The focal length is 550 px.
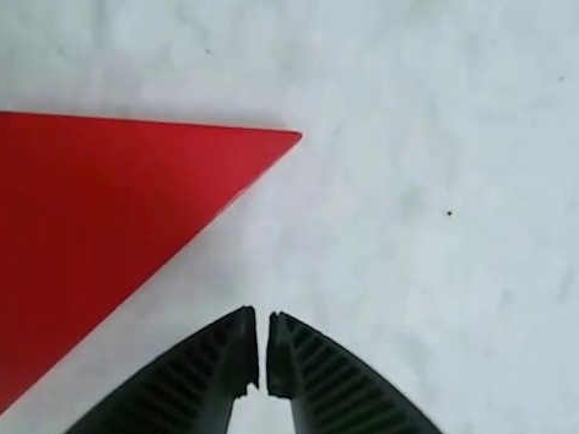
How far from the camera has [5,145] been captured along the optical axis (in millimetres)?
121

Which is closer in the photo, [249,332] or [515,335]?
[249,332]

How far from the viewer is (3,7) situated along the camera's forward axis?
4.96 inches

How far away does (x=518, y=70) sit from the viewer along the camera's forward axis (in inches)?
5.91

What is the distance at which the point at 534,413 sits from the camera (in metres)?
0.157

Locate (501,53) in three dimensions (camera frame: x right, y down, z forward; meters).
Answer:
(0.056, -0.043, 0.149)

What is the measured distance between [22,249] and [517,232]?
0.411 feet

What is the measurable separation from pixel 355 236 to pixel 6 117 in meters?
0.086

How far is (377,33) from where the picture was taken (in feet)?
0.468

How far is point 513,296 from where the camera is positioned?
0.153m

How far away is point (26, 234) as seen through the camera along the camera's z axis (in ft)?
0.403

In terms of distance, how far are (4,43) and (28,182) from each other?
32 mm

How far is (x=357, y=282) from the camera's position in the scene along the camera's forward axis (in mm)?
145

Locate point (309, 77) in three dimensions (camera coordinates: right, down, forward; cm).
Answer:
(0.5, -3.5, 14.0)

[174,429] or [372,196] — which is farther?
[372,196]

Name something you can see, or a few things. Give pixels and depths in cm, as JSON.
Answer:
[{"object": "red triangle", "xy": [90, 233], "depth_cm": 12.5}]

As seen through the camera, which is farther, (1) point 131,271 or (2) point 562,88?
(2) point 562,88

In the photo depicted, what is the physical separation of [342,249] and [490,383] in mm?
58
